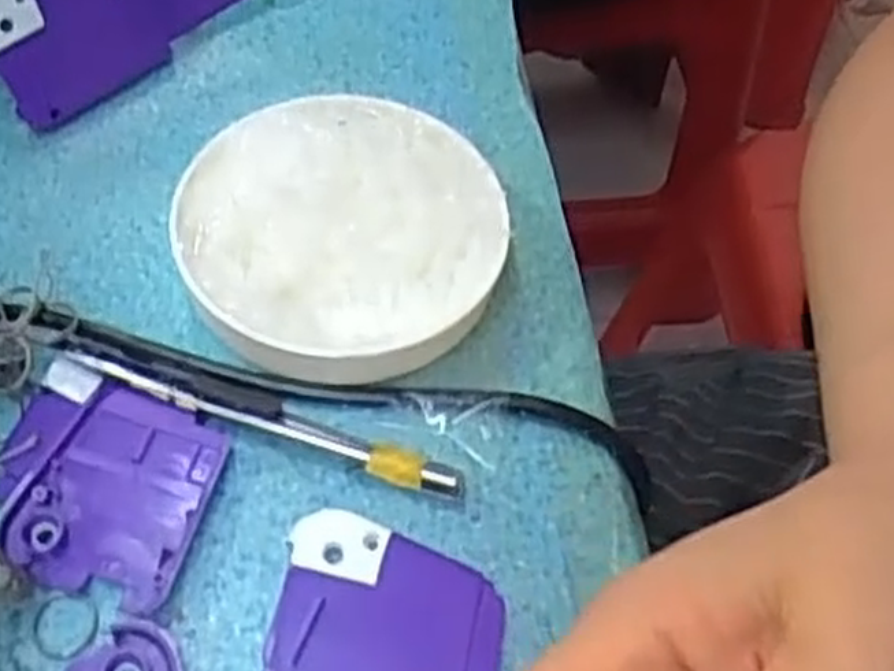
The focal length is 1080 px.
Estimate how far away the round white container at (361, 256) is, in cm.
36.4
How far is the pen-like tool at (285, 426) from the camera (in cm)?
32.7
